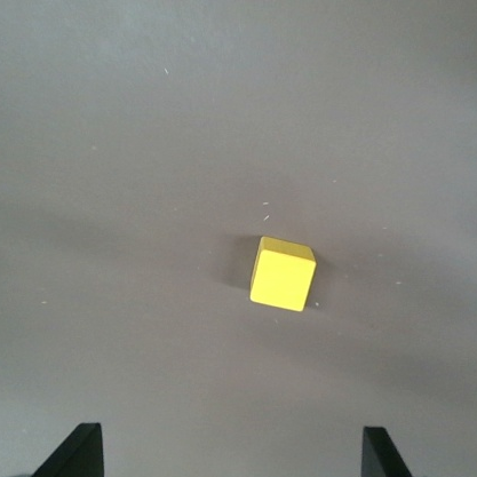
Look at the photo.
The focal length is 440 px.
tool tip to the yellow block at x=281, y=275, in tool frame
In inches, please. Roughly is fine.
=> Measured from the fingertips in the gripper frame, the yellow block at x=281, y=275 lies 1 in to the right, 1 in up and 9 in forward.
